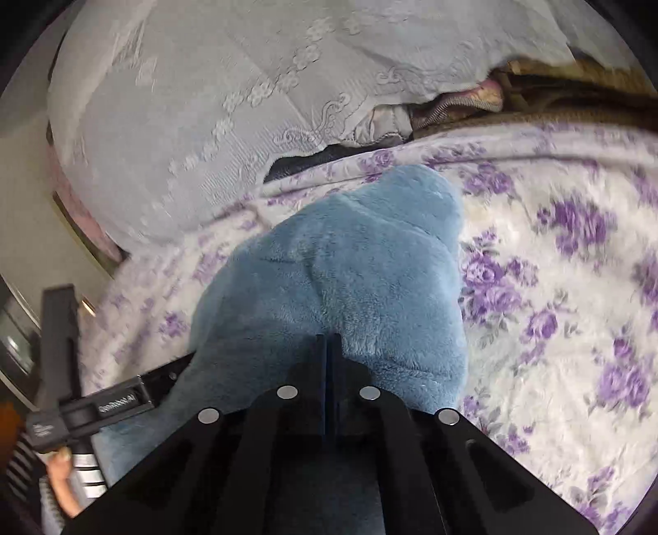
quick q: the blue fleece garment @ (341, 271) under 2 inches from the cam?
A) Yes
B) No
B
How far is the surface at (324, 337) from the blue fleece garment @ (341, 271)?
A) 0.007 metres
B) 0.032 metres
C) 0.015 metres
B
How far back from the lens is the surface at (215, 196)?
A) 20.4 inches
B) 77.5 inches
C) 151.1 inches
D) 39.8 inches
A
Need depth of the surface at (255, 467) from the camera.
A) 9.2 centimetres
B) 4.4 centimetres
B
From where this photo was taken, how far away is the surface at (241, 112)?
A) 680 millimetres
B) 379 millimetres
B
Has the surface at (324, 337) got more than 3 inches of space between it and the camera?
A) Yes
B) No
A
